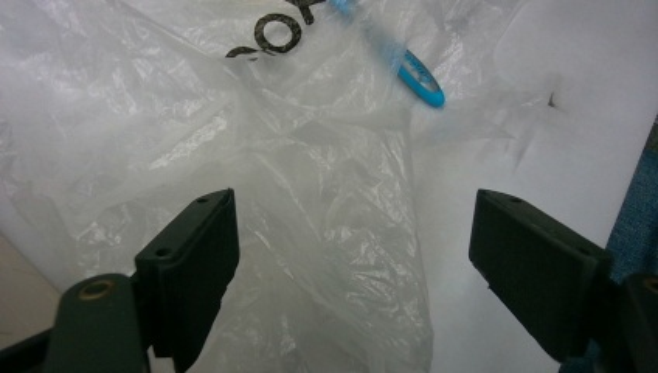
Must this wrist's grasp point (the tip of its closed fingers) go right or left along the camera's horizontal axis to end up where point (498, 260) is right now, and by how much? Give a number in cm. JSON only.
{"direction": "right", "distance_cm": 3.4}

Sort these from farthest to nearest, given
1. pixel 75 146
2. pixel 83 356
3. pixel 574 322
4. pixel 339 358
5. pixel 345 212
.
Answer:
pixel 75 146
pixel 345 212
pixel 339 358
pixel 574 322
pixel 83 356

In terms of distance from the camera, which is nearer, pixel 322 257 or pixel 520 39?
pixel 322 257

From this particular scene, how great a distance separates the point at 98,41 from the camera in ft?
0.68

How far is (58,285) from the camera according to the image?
0.476ft

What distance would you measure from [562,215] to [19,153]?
27.3 cm

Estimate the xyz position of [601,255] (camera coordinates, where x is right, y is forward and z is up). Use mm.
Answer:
(52, 63, -13)

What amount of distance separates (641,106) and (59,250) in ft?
0.97

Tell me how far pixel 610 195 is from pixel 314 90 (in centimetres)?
15.4

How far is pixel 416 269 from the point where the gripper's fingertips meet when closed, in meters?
0.05

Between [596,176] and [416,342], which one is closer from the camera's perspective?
[416,342]

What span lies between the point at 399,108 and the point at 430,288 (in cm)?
9.2

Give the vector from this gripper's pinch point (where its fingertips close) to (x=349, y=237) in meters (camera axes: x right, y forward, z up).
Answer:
(-0.001, 0.039, -0.016)

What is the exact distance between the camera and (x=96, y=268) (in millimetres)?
148

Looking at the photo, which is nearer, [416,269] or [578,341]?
[578,341]

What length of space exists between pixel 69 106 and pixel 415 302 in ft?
0.69

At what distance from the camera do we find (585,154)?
0.17 meters

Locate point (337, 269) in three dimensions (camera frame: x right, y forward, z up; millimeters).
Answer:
(4, 145, -36)

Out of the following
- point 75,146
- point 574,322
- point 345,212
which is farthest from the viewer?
point 75,146

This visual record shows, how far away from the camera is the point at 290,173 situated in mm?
164

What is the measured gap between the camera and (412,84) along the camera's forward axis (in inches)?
7.20

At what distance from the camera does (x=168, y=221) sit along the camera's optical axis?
156mm

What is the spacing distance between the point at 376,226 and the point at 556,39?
16.1 centimetres

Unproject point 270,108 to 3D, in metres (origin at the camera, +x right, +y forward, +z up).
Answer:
(-0.030, 0.181, 0.042)

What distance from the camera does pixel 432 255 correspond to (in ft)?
0.48

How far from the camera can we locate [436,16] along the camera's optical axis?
0.20m

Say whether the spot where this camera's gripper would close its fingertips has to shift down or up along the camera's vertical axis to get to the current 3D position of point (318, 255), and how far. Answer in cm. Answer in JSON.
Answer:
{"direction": "down", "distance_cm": 2.4}
